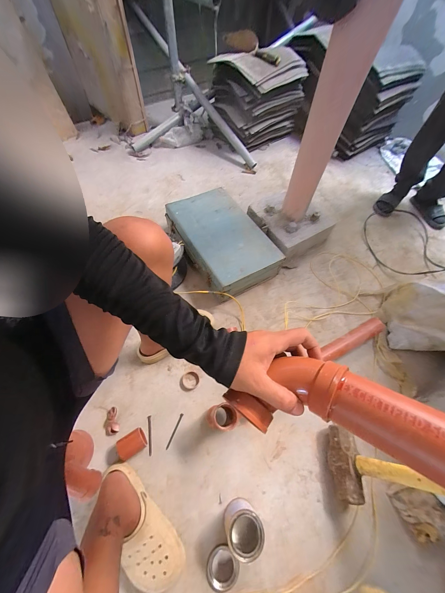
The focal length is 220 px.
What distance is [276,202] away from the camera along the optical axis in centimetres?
105.1

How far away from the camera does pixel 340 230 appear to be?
3.576 ft

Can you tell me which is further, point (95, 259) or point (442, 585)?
point (442, 585)

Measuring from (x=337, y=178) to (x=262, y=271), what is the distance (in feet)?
3.014

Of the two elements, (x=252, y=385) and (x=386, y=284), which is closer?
(x=252, y=385)

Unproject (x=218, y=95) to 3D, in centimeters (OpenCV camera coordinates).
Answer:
(-1.9, -109.8, 119.2)

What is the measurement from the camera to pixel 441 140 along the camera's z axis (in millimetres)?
988

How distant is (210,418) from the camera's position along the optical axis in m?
0.676

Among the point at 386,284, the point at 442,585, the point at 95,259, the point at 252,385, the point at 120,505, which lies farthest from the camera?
the point at 386,284

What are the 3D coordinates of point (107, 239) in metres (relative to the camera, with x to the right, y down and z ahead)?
(-0.149, -0.075, 0.284)

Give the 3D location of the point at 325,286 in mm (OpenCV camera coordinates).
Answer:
(448, -42, 948)

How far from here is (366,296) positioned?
938mm

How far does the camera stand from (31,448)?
27.9 centimetres

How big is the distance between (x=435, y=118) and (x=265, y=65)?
2.596 feet

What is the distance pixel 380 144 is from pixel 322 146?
3.845 feet

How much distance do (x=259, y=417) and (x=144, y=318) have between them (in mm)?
179

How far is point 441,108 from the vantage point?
901mm

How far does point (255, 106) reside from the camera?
113.7 cm

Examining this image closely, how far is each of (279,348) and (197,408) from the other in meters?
0.545

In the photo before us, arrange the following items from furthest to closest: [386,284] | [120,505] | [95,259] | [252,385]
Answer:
[386,284]
[120,505]
[95,259]
[252,385]

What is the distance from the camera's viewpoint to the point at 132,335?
800 millimetres

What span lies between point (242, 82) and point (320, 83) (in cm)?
66.6

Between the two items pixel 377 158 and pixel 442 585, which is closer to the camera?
pixel 442 585
